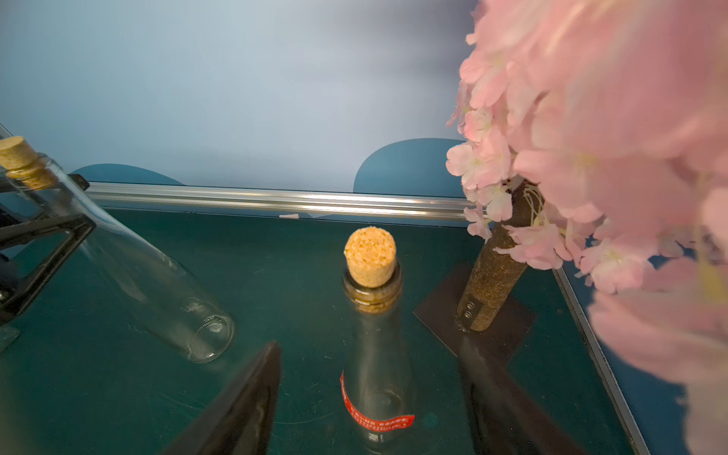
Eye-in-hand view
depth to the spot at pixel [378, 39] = 369 mm.
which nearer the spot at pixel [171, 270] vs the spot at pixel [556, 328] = The spot at pixel [171, 270].
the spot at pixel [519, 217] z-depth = 198 mm.
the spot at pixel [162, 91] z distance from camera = 478 mm.
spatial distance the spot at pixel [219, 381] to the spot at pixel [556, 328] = 543 mm.
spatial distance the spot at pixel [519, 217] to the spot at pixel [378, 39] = 309 mm.
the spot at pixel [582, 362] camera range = 389 mm.
